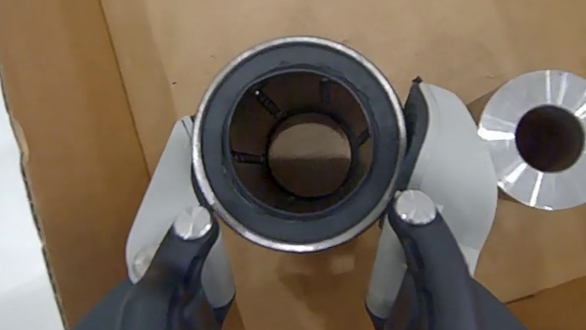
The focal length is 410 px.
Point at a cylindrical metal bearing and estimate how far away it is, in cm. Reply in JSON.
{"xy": [301, 126], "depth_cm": 15.9}
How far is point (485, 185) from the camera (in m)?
0.094
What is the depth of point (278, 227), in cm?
9.7
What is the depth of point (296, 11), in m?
0.168
